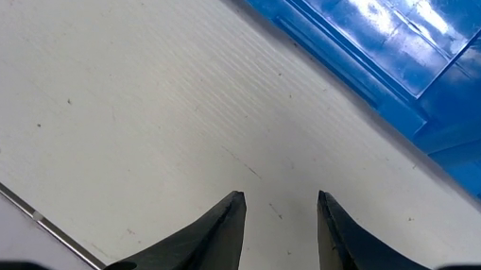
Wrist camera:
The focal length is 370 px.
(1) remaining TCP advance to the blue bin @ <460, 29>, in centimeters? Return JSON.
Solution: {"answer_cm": 13.2}
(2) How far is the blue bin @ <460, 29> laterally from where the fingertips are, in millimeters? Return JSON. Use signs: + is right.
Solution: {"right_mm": 111}
